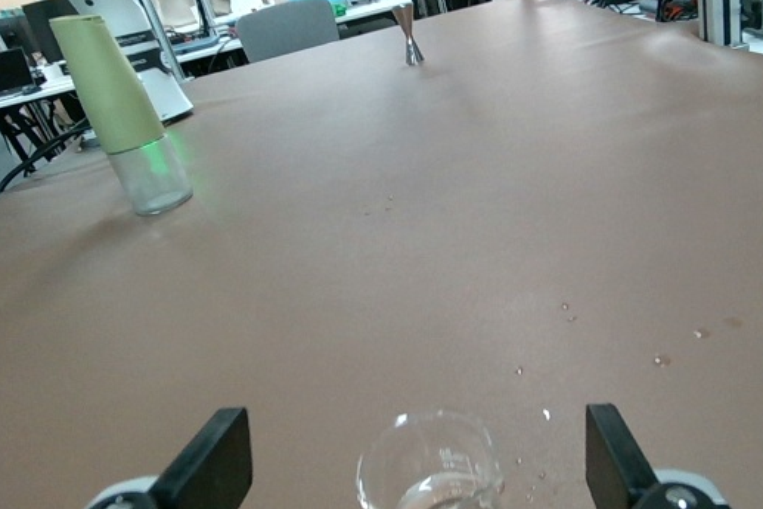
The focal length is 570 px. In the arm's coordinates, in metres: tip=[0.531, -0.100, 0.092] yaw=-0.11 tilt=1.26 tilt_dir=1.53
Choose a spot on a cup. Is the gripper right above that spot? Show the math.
Cup: pixel (430, 478)
Where the gripper would land: below the picture
Gap right in the picture ≈ -0.023 m
Gap up in the picture ≈ 0.063 m
Picture right, in the arm's axes = (cos(yaw), sin(yaw)) = (cos(-0.11), sin(-0.11)) = (0.994, -0.110)
Picture up, in the arm's axes = (-sin(yaw), cos(yaw)) = (0.110, 0.994)
Move = gap right × picture right + gap up × picture up = -0.023 × (0.994, -0.110) + 0.063 × (0.110, 0.994) = (-0.016, 0.065) m
Goal = tip + move = (0.531, -0.100) + (-0.016, 0.065) = (0.515, -0.035) m
Distance to move = √((-0.016)² + 0.065²) = 0.067 m
Lined up (within 0.02 m)? 0.067 ≥ 0.02, so no
